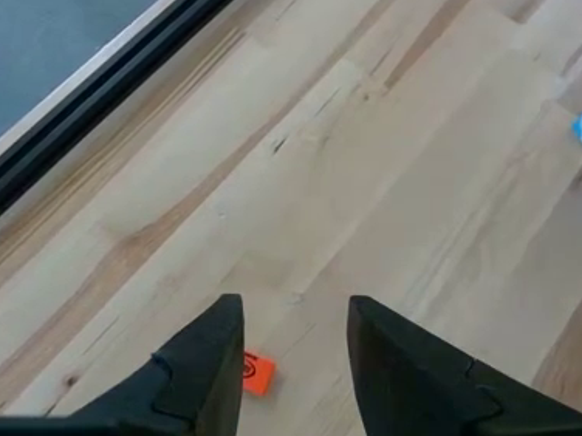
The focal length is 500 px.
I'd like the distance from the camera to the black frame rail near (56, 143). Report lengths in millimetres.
Roughly 335 mm.
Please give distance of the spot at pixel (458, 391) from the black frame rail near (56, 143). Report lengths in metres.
roughly 0.334 m
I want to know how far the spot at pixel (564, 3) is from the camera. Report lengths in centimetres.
Estimated at 41.4 cm.
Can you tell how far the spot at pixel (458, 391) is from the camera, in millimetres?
The camera is 66 mm from the spot at pixel (458, 391).
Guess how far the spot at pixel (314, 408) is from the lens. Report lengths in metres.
The depth is 0.291 m.
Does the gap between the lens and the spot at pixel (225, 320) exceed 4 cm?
Yes.
